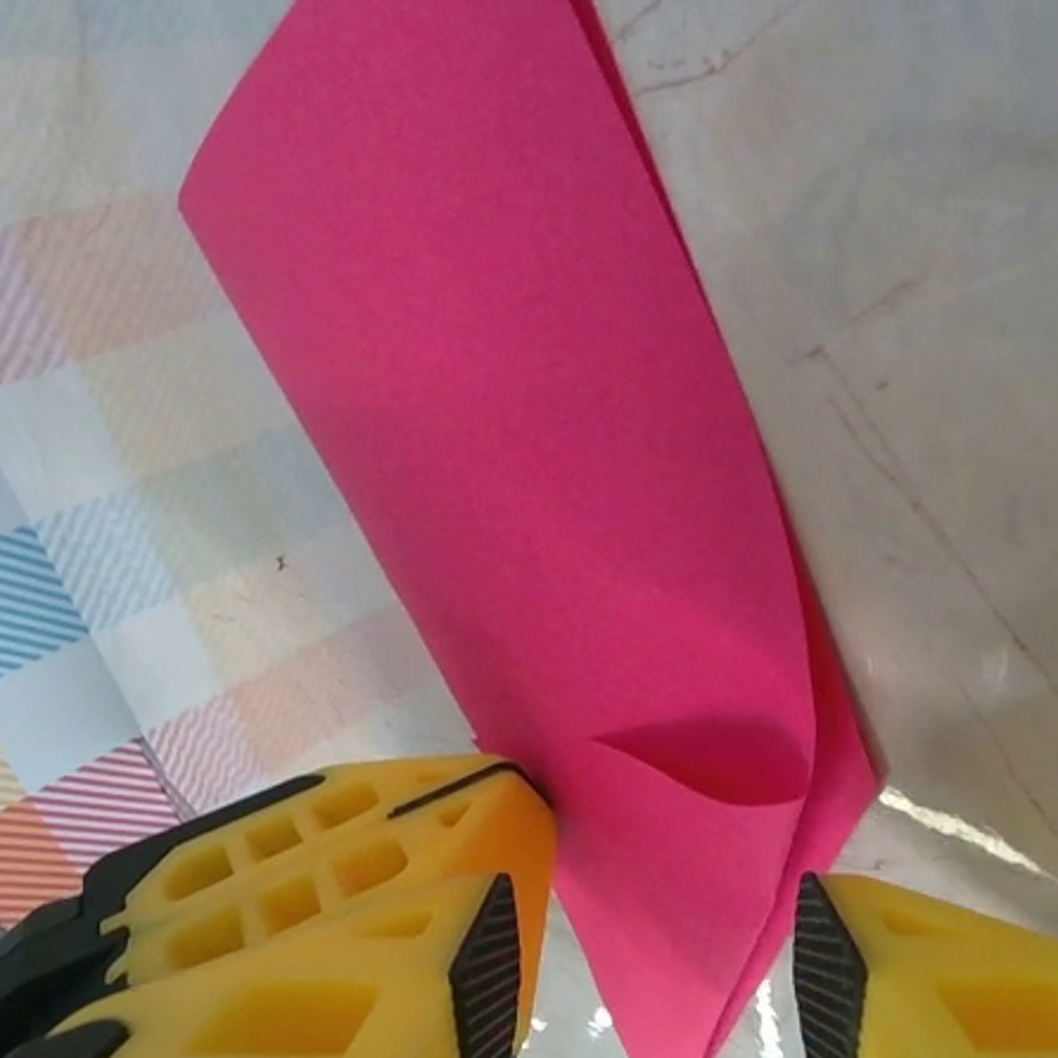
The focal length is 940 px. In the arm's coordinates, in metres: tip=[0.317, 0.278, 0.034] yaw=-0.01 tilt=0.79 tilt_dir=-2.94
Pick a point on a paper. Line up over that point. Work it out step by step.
Paper: at (534, 473)
Spot straight below the gripper: (791, 798)
Gap right in the image ≈ -0.042 m
Gap up in the image ≈ 0.026 m
Image right, in the arm's axes = (cos(yaw), sin(yaw)) = (cos(-0.01), sin(-0.01)) = (1.000, -0.010)
Image up, in the arm's axes = (-sin(yaw), cos(yaw)) = (0.010, 1.000)
Move = gap right × image right + gap up × image up = -0.042 × (1.000, -0.010) + 0.026 × (0.010, 1.000) = (-0.042, 0.026) m
Goal = tip + move = (0.317, 0.278) + (-0.042, 0.026) = (0.275, 0.304) m
Length of the move = √((-0.042)² + 0.026²) = 0.049 m
Lined up to begin with (within 0.02 m)? 0.049 ≥ 0.02, so no
